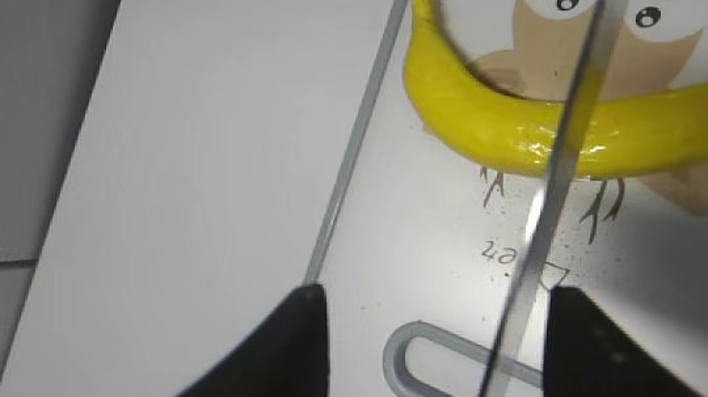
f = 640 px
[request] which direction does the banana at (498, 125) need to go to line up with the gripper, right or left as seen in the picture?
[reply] left
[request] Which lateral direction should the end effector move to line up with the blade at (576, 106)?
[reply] right
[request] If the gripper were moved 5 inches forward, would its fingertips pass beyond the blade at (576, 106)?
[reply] nope
